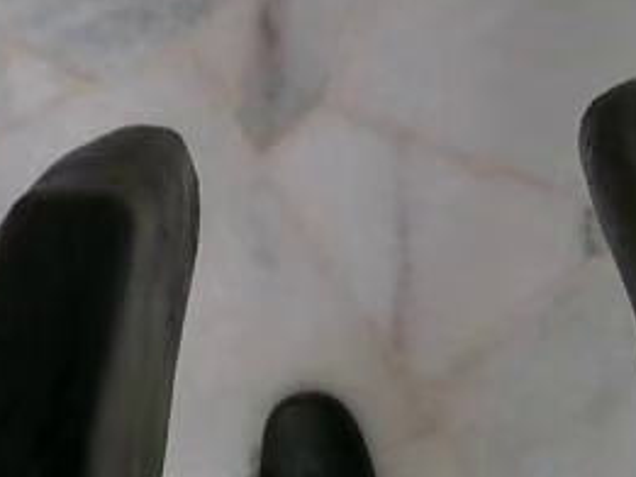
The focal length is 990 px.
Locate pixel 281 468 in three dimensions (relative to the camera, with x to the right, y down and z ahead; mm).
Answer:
(-25, 149, 671)

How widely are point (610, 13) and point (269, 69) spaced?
236mm

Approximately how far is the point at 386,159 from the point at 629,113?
585 mm

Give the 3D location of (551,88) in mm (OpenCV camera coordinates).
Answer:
(158, -102, 666)

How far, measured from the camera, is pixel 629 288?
0.102 m

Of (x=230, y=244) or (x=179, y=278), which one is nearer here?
(x=179, y=278)

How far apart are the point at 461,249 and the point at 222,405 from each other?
0.196m

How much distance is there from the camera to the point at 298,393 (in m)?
0.693

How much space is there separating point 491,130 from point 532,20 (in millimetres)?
80

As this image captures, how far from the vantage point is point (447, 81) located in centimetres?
67.0

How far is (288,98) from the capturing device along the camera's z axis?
67.9 centimetres

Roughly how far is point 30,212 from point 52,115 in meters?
0.648

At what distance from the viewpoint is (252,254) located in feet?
2.258

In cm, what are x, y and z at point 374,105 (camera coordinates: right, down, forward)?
(3.8, -9.1, 67.5)

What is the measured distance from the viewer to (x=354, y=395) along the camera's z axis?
0.690 meters

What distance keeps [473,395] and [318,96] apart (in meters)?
0.227

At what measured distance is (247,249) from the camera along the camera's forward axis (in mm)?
688

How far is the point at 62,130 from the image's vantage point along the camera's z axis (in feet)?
2.273

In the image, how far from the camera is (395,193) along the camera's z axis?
2.225 ft
